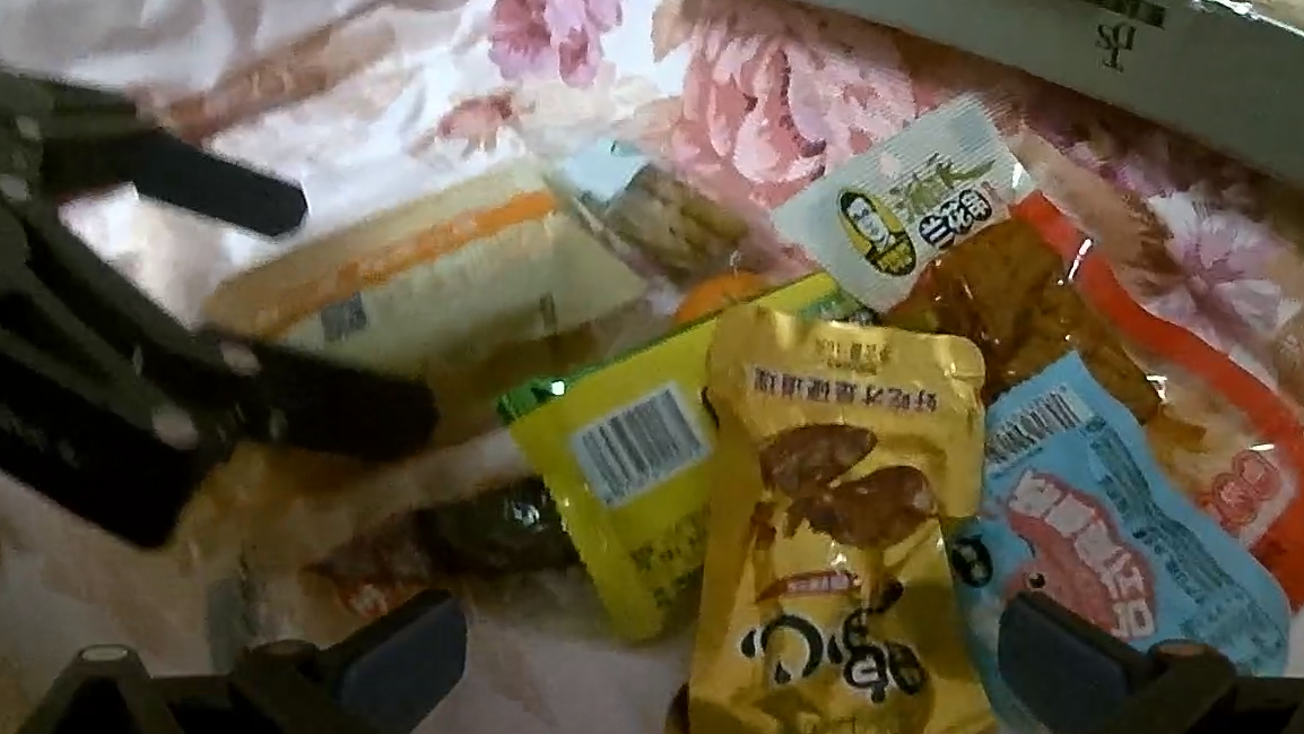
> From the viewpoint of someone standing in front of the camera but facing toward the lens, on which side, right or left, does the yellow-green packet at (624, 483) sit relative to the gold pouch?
right
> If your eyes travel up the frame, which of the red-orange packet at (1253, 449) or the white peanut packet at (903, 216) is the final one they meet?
the white peanut packet
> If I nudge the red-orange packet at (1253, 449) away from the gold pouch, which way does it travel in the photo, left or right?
right
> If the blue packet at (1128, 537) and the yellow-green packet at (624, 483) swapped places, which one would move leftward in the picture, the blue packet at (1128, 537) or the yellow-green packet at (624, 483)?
the blue packet
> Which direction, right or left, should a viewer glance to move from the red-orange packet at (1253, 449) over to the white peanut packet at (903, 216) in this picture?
left
